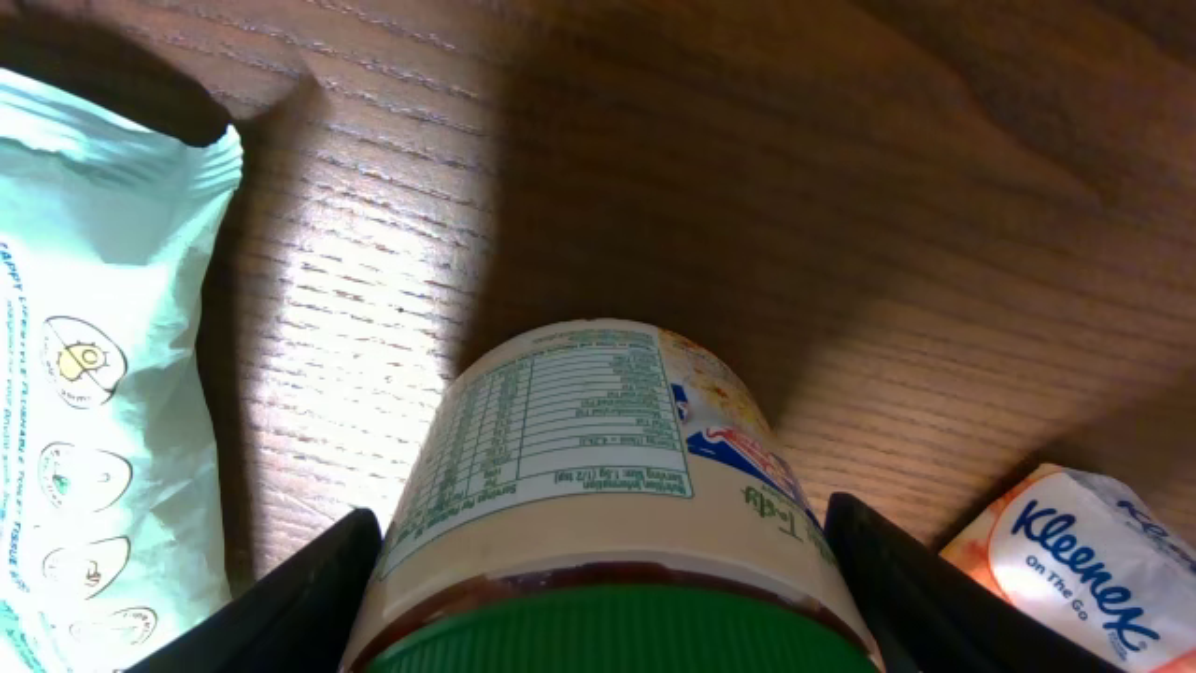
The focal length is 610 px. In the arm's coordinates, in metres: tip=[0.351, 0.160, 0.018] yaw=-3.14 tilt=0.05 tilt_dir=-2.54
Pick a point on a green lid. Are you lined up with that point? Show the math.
Green lid: at (617, 644)
Spot straight below the gripper: (585, 444)
Error right in the image ~ 0.001 m
Error up in the image ~ 0.021 m (as if seen from straight overhead; perspective puts the point's pixel below the landing spot)
Image right, in the arm's axes = (cos(yaw), sin(yaw)) = (cos(-3.14), sin(-3.14)) = (-1.000, -0.002)
Image up, in the arm's axes = (-sin(yaw), cos(yaw)) = (0.002, -1.000)
Move = error right * image right + error up * image up = 0.001 * (-1.000, -0.002) + 0.021 * (0.002, -1.000) = (-0.001, -0.021) m
Target = tip + move = (0.351, 0.160) + (-0.001, -0.021) = (0.350, 0.139) m
Length of the move = sqrt((-0.001)**2 + (-0.021)**2) = 0.021 m
Lined up (within 0.02 m)? 0.021 >= 0.02, so no
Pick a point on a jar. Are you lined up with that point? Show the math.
Jar: at (597, 440)
Spot straight below the gripper: (585, 444)
Error right in the image ~ 0.000 m
Error up in the image ~ 0.026 m
Image right, in the arm's axes = (cos(yaw), sin(yaw)) = (cos(-3.14), sin(-3.14)) = (-1.000, -0.002)
Image up, in the arm's axes = (-sin(yaw), cos(yaw)) = (0.002, -1.000)
Move = error right * image right + error up * image up = 0.000 * (-1.000, -0.002) + 0.026 * (0.002, -1.000) = (0.000, -0.026) m
Target = tip + move = (0.351, 0.160) + (0.000, -0.026) = (0.351, 0.134) m
Length of the move = sqrt(0.000**2 + (-0.026)**2) = 0.026 m
Lined up (within 0.02 m)? 0.026 >= 0.02, so no
